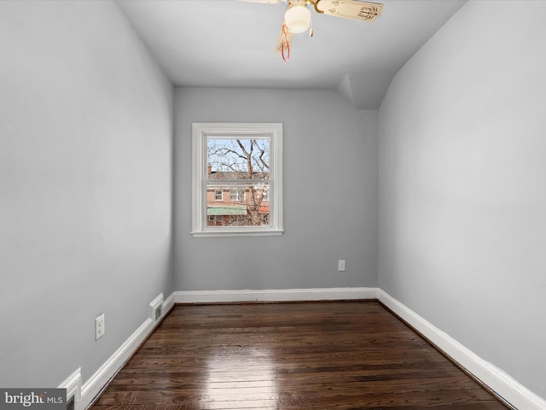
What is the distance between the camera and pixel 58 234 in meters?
1.47

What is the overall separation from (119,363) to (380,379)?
1.69 meters

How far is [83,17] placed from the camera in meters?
1.68

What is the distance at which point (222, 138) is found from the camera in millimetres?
3633

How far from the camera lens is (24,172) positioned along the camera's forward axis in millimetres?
1257

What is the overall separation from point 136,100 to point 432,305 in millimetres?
2821

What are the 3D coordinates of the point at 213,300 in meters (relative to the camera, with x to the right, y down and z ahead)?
(-0.66, 1.06, 3.50)

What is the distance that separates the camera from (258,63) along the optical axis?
9.65ft

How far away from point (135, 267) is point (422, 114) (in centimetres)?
263

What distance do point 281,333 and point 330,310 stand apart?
79 centimetres

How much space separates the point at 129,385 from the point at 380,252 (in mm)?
2743

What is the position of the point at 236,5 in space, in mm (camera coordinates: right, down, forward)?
(-242, -1332, 2100)

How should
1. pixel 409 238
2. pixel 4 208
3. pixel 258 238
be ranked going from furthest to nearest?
pixel 258 238 > pixel 409 238 > pixel 4 208

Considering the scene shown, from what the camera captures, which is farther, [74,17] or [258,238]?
[258,238]

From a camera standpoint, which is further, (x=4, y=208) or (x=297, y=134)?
(x=297, y=134)

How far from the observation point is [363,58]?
290cm

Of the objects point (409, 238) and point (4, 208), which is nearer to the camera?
point (4, 208)

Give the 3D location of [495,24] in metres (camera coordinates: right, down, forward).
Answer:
(1.32, -1.07, 1.86)

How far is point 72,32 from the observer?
1574mm

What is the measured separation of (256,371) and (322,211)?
1965 mm

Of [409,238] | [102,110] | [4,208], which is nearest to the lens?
[4,208]

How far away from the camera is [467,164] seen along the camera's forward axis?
210 cm

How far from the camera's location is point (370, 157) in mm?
3615
